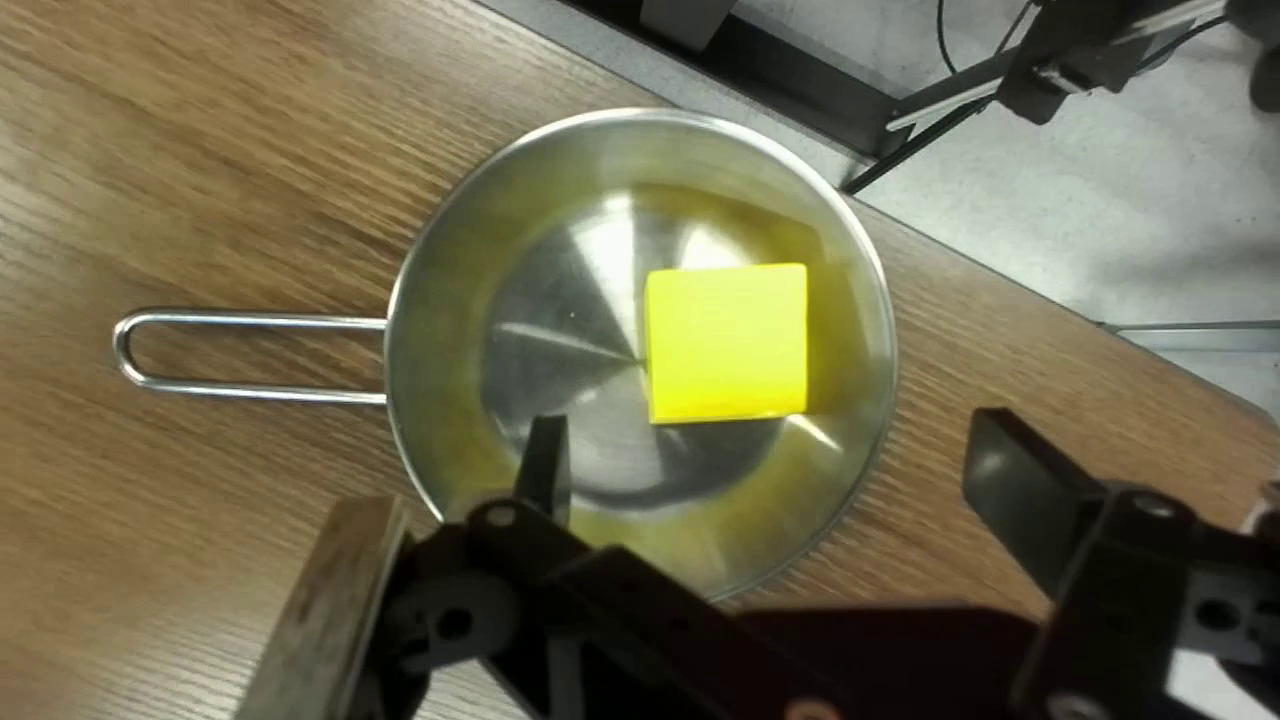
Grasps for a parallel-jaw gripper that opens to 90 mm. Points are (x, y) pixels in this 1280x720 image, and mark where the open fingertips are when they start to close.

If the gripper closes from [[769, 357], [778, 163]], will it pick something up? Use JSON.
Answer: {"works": false, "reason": "finger_hits_object"}

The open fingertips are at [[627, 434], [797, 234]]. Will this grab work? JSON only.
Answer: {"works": true}

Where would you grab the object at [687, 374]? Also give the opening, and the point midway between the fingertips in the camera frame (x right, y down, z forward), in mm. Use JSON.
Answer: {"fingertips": [[606, 343], [821, 326]], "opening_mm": 63, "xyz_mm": [22, -7, 212]}

